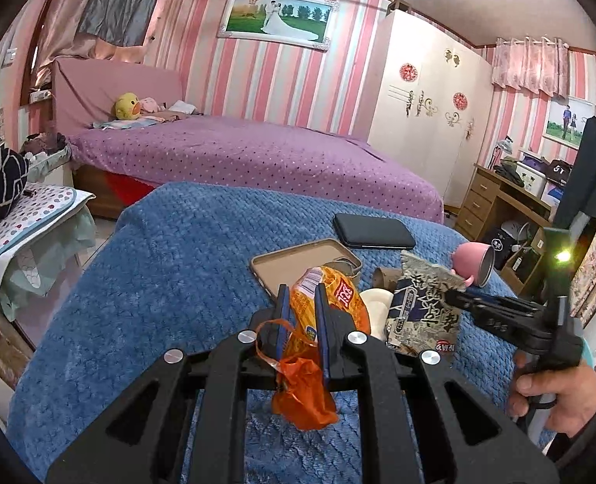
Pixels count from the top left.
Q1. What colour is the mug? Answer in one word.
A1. Pink

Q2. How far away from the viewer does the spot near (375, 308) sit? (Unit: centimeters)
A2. 23.2 cm.

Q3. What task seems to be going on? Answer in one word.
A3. Grasping

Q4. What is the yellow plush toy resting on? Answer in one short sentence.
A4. The yellow plush toy is on the bed.

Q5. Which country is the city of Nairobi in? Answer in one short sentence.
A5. Nairobi is in Kenya.

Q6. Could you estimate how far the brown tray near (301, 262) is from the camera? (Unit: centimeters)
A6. 31.3 cm.

